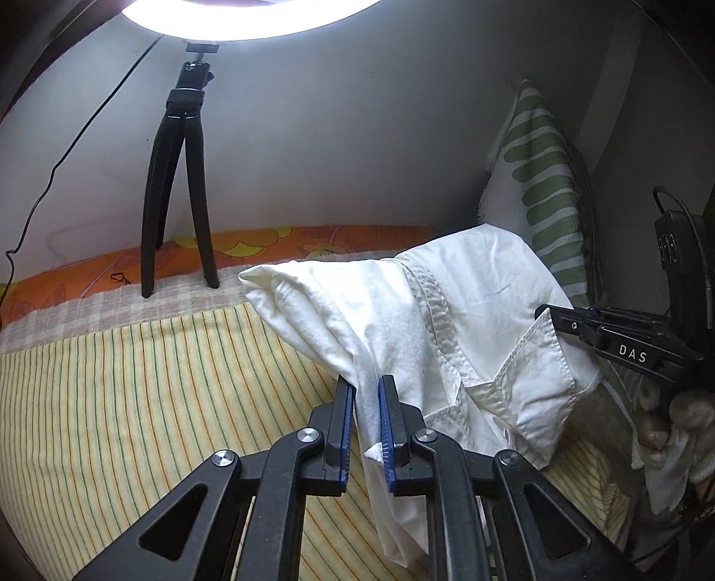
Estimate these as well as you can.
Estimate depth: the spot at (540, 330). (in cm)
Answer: 17.2
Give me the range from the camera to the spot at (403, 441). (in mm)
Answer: 76
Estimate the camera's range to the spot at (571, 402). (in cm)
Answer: 15.6
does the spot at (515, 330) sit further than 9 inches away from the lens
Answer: no
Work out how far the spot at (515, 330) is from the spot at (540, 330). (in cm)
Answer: 2.1
